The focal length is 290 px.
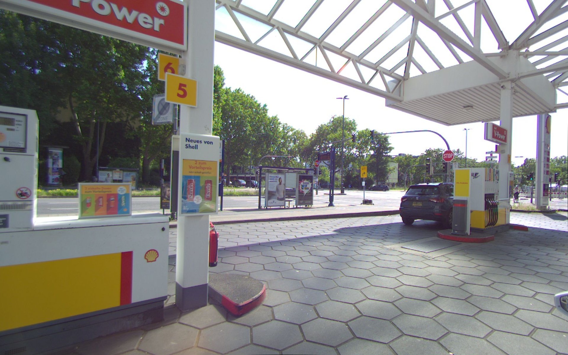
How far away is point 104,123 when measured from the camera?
41.0 m

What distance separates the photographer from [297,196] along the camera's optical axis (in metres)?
17.9

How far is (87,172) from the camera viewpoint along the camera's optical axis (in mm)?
37474

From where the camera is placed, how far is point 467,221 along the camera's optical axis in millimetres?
8592

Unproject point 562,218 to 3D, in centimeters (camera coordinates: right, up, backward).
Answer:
(1248, -168, -1316)

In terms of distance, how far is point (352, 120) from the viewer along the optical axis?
254 ft

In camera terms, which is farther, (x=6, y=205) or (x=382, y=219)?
(x=382, y=219)

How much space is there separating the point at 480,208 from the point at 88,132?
4079 cm

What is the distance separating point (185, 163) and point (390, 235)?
6447mm

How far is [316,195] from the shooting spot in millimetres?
30126

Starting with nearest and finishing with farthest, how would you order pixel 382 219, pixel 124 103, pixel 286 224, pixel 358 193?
pixel 286 224 → pixel 382 219 → pixel 358 193 → pixel 124 103

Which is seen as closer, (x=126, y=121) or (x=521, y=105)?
(x=521, y=105)

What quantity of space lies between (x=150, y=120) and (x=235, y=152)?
5144cm

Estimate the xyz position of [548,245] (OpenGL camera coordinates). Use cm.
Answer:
(641, -156, -711)

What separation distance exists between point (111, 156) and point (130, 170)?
1054 cm

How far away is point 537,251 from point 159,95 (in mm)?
8086

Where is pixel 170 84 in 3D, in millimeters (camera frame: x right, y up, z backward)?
(-1210, 954, -3046)

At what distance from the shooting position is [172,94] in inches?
121

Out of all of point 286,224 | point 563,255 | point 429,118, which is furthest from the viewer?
point 429,118

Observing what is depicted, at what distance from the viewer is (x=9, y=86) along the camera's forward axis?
26829 millimetres

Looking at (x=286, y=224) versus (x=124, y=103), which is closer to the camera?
(x=286, y=224)

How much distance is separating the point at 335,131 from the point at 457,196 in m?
66.0

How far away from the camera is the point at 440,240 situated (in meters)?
7.46
